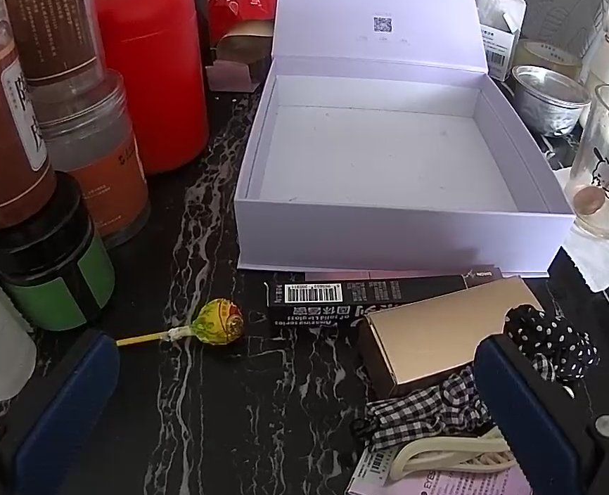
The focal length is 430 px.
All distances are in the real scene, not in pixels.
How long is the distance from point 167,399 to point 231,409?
1.45 inches

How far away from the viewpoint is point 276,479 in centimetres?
19.4

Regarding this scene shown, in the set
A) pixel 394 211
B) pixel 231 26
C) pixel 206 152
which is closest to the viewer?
pixel 394 211

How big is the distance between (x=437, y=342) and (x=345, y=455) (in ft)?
0.24

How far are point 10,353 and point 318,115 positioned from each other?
1.138 ft

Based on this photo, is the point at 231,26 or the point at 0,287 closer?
the point at 0,287

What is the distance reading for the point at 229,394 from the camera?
0.744 feet

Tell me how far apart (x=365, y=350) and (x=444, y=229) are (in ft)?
0.29

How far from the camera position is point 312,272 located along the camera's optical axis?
28.0 centimetres

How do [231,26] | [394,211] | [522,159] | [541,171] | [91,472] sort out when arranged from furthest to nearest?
[231,26], [522,159], [541,171], [394,211], [91,472]

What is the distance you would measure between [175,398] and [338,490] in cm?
10.1

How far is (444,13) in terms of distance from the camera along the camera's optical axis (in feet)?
1.31

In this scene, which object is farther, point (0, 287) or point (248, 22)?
point (248, 22)

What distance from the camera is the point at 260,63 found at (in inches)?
17.45

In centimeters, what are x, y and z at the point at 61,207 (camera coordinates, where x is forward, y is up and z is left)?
(21.2, 2.0, 13.5)

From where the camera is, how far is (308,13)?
15.80 inches

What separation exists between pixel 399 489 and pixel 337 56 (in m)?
0.37

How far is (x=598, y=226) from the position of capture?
0.979 feet

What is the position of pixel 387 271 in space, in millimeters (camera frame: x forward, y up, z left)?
(281, -16, -55)

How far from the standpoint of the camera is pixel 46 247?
201 millimetres

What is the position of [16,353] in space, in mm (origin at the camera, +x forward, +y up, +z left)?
(209, -67, 168)

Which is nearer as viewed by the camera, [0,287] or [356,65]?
[0,287]

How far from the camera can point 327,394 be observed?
228mm
